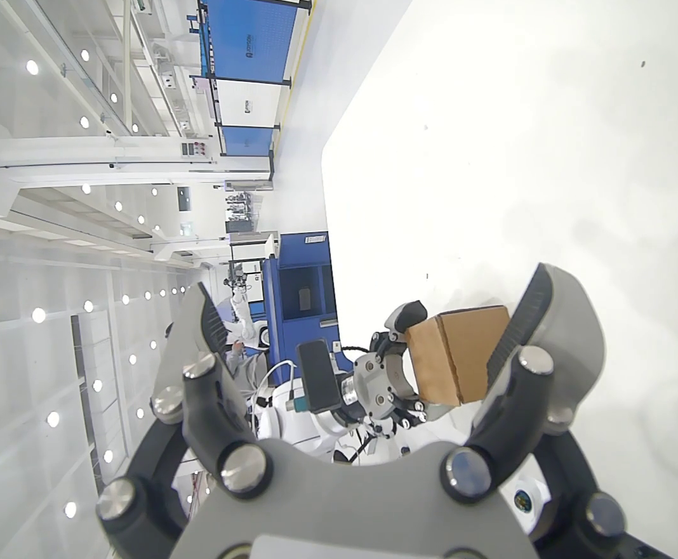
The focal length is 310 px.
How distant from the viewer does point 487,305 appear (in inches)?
12.48

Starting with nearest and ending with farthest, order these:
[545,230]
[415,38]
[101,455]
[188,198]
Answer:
[545,230] < [415,38] < [101,455] < [188,198]

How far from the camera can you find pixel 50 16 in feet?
10.286

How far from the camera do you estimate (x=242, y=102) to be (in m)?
4.446

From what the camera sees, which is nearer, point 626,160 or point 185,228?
point 626,160

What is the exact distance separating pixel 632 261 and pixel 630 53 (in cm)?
14.7

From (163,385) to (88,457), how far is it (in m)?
6.004

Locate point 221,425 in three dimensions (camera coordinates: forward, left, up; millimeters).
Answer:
(73, 27, -34)

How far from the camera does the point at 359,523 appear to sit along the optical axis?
0.181 feet

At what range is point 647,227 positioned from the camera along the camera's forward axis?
0.188 metres

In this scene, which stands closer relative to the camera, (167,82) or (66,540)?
(66,540)

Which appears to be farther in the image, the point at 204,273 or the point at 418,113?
the point at 204,273

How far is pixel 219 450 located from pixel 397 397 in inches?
11.96

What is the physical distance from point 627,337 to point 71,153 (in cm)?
546.8

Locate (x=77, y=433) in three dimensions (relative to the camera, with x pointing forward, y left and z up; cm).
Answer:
(414.2, 363.0, -214.3)

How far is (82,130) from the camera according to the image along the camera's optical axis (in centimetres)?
430.3

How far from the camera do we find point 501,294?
318 mm

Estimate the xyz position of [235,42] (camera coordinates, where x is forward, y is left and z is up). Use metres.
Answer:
(3.435, 1.241, 2.902)

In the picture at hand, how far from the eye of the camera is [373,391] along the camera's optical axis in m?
0.358

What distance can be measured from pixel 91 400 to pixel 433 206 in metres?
5.909

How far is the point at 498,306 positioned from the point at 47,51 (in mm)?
5618

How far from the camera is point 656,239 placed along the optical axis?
184mm

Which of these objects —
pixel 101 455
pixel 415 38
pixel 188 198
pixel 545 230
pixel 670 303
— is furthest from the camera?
pixel 188 198
